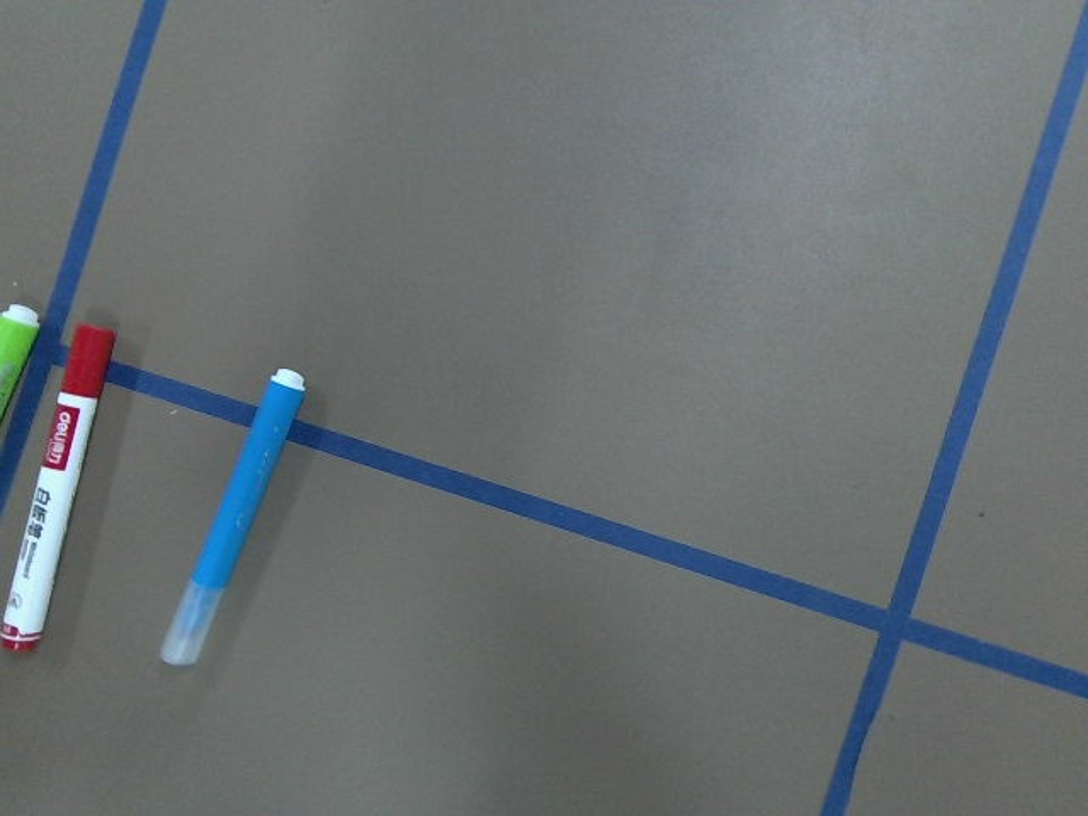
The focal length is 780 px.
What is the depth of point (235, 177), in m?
0.350
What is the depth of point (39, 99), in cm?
35.3
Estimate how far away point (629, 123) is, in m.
0.346
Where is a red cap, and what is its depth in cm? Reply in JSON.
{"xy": [92, 344], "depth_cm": 33.8}
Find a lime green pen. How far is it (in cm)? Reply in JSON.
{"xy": [21, 318], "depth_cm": 34.1}
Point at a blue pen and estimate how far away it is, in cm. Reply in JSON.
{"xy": [225, 543], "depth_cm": 33.5}
